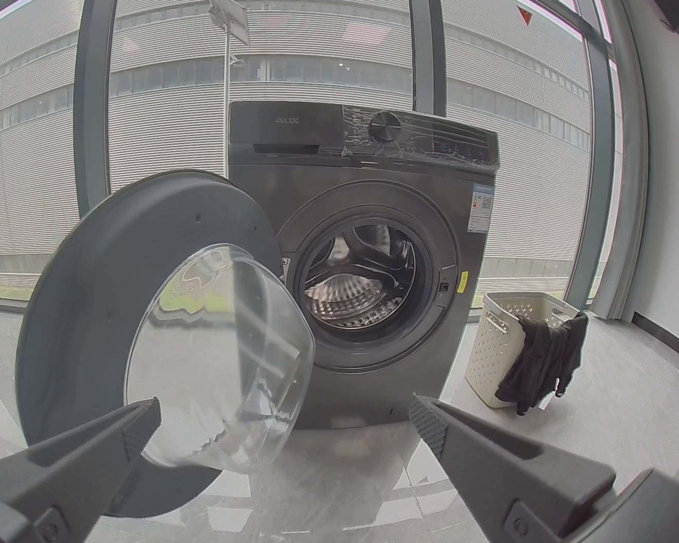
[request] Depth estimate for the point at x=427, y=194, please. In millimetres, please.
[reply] ~553 mm
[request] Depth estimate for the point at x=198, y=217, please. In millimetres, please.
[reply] ~242 mm
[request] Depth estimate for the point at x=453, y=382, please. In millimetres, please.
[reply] ~1018 mm
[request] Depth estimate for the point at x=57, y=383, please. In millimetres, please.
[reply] ~113 mm
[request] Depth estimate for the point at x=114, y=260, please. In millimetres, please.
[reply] ~150 mm
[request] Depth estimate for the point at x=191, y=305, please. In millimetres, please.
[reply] ~250 mm
